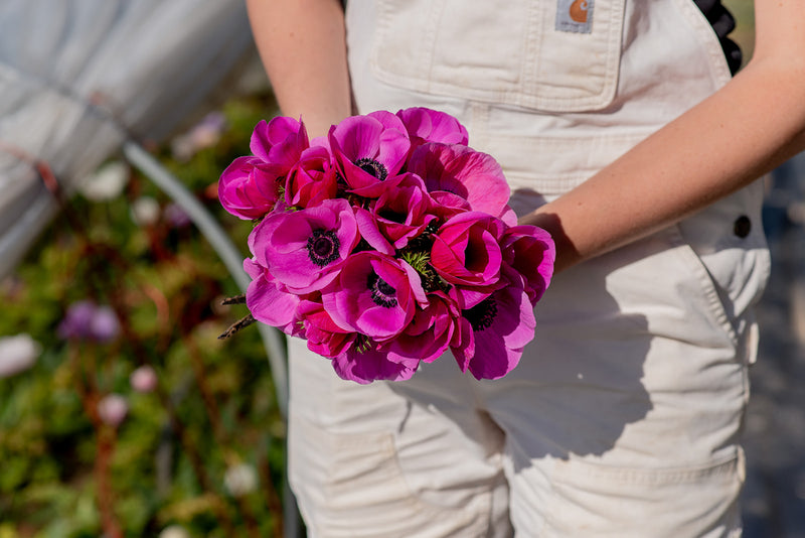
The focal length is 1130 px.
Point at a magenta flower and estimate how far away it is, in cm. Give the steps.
Location: (496, 331)
Edge pixels: (472, 374), (521, 279)
Span in the image = sqrt((521 - 472)**2 + (374 - 279)**2) = 107 px
Actual span ~ 8.6 cm
Depth = focal length * actual span / span in the image = 1130 * 8.6 / 107 = 90.8 cm
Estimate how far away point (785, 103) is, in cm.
92.7
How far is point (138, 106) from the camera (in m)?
1.432
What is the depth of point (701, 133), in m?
0.945
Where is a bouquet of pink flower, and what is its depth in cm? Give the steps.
Location: (387, 244)
Edge pixels: (227, 168), (532, 313)
Span in the image = sqrt((532 - 227)**2 + (313 - 168)**2) = 338 px
Actual span ~ 26.5 cm
Depth = focal length * actual span / span in the image = 1130 * 26.5 / 338 = 88.6 cm
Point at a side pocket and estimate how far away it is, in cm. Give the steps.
Location: (704, 284)
Edge pixels: (673, 226), (737, 345)
Span in the image = sqrt((737 - 673)**2 + (345 - 226)**2) = 135 px
Actual span ~ 12.0 cm
Depth = focal length * actual span / span in the image = 1130 * 12.0 / 135 = 100.4 cm
